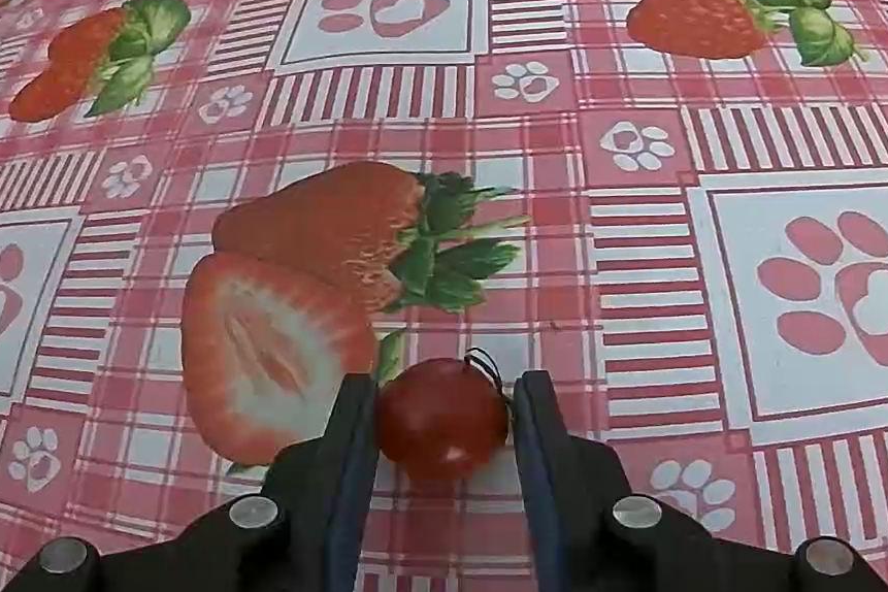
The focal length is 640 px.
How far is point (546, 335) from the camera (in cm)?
13.7
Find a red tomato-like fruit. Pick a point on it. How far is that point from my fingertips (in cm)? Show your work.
Where the fingertips would meet: at (451, 401), depth ≈ 12.9 cm
Red tomato-like fruit: at (441, 418), depth ≈ 11.0 cm
Ahead = object depth - fingertip depth = 11.0 - 12.9 = -1.9 cm
Right of the fingertips ≈ -0.2 cm
Down from the fingertips ≈ -0.2 cm
Straight-line distance = sqrt(ahead^2 + right^2 + down^2) = sqrt((-1.9)^2 + (-0.2)^2 + (-0.2)^2) = 1.9 cm
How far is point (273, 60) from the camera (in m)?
0.209
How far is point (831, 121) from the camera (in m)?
0.162
